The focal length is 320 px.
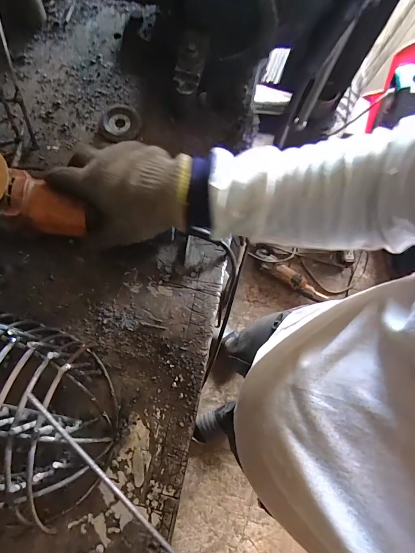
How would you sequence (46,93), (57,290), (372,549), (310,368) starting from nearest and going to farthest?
1. (372,549)
2. (310,368)
3. (57,290)
4. (46,93)

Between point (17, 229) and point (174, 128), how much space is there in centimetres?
26.9

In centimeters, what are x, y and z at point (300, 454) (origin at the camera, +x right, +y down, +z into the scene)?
(7.6, 14.8, 25.4)

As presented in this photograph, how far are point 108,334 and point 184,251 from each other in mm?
151

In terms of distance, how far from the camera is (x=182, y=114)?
510 mm

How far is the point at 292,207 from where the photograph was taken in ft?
1.086

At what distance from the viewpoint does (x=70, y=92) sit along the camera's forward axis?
501 mm

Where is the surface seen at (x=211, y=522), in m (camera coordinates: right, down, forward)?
(0.016, 0.906, 1.058)

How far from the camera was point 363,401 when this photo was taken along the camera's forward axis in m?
0.246

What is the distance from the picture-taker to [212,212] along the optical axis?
1.064ft

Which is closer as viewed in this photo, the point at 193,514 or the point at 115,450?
the point at 115,450

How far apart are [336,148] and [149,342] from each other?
282mm

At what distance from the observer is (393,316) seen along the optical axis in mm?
261

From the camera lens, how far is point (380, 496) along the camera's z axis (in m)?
0.211

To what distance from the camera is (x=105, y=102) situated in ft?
1.648

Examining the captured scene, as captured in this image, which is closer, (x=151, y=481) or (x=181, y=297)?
(x=151, y=481)

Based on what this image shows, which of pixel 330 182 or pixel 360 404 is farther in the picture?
pixel 330 182

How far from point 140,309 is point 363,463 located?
28.3 centimetres

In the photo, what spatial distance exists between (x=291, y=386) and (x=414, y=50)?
52.31 inches

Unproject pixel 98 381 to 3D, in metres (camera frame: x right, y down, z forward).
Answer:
(-0.134, 0.130, 0.364)

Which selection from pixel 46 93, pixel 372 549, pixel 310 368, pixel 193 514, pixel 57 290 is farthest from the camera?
pixel 193 514

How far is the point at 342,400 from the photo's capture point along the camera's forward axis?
0.255 metres

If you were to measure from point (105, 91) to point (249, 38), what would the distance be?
8.24 inches
